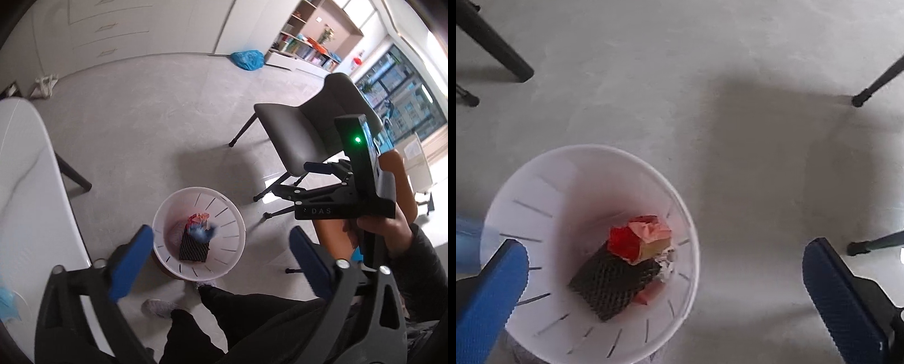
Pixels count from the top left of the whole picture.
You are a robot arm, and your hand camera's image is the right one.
As the crow flies, the spot at (745, 178) to the round slotted white bin at pixel (527, 193) is 599 millimeters.
Along the camera's viewing axis, the spot at (663, 186) is 366 millimeters out.
The camera is separated from the round slotted white bin at pixel (527, 193) by 402 millimeters.
Given the spot at (464, 315) and the spot at (867, 157), the farther one from the lens is the spot at (867, 157).
From the lens, the spot at (497, 91) is about 962 millimeters away.
The depth of the spot at (865, 181) is 877 millimeters.
